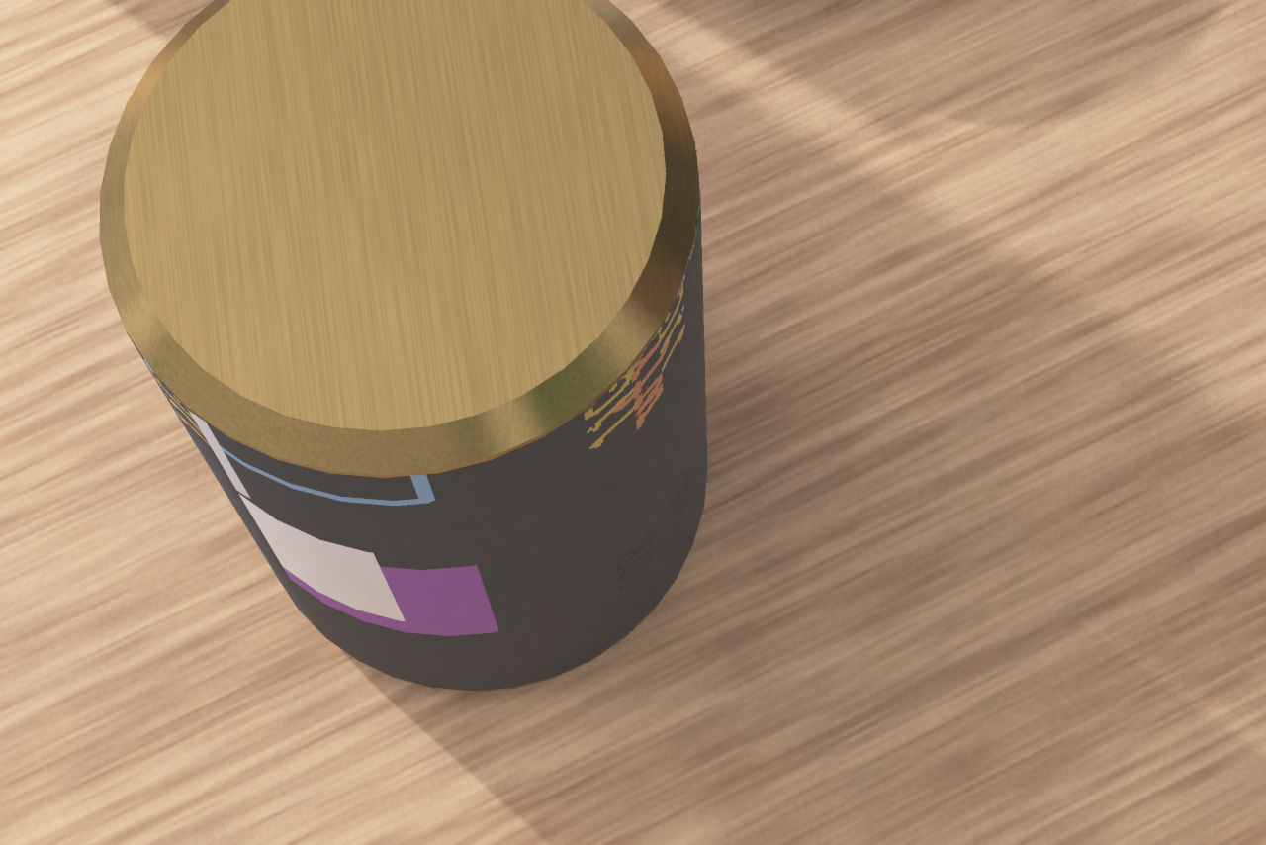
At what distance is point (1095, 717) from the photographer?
0.365 metres

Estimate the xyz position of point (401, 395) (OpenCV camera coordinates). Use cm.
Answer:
(-2.7, -0.3, 27.1)

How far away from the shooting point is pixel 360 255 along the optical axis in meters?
0.277

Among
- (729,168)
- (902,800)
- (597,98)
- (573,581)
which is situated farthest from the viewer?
(729,168)

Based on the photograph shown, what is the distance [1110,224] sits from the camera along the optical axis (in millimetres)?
396

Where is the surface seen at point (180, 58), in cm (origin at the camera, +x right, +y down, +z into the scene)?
(-5.6, -4.5, 28.8)

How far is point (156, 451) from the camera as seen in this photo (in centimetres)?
38.8

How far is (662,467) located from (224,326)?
0.071m

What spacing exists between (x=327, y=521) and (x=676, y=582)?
9.6cm

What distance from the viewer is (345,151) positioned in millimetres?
282

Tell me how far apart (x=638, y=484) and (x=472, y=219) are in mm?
51

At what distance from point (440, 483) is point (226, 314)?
1.28 inches

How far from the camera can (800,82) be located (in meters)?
0.408

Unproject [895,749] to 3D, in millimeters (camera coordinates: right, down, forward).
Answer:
(41, 51, 365)

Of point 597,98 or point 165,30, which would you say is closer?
point 597,98

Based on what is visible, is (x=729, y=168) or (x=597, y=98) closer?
(x=597, y=98)

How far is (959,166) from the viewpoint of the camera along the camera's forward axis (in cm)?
40.1

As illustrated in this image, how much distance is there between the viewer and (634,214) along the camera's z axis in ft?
0.912

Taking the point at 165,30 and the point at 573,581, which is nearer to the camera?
the point at 573,581

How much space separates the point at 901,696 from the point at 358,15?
5.70 inches

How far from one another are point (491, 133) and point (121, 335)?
13.5 cm

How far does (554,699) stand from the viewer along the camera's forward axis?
37.0 centimetres

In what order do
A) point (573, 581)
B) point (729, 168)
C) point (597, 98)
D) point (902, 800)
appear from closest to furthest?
point (597, 98) < point (573, 581) < point (902, 800) < point (729, 168)
